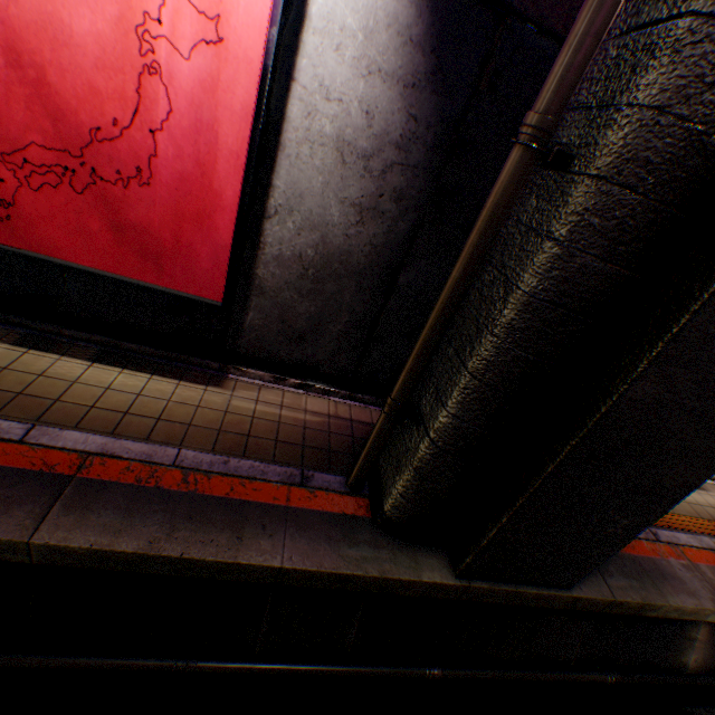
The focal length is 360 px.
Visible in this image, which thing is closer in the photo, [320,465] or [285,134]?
[285,134]

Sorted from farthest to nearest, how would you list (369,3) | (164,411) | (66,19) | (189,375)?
(189,375) > (164,411) > (369,3) > (66,19)

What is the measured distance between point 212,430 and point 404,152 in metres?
3.92

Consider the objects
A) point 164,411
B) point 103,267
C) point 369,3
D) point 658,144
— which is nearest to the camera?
point 658,144

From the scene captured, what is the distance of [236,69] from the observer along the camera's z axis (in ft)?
9.82

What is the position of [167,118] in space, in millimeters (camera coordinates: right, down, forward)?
(-1669, -2090, 3133)

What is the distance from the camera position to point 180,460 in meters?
3.81

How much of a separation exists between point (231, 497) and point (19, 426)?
86.2 inches

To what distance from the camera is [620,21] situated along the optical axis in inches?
91.9

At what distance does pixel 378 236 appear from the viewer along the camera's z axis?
449 cm

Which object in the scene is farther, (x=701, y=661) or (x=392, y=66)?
(x=701, y=661)

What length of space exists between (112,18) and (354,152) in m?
2.25

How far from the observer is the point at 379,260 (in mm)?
4656

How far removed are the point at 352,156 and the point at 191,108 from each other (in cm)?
165

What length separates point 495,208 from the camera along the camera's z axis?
2.64m

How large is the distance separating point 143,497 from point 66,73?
3693 mm

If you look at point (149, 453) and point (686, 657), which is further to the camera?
point (686, 657)

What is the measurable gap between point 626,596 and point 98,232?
7231mm

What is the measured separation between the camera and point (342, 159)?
400cm

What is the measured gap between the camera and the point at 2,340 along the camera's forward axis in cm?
434

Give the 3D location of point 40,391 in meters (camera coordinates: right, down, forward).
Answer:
(-3.49, 0.38, 3.94)

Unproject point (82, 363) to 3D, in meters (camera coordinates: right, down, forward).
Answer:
(-3.44, 0.08, 4.46)

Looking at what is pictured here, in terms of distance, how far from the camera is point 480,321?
305 centimetres
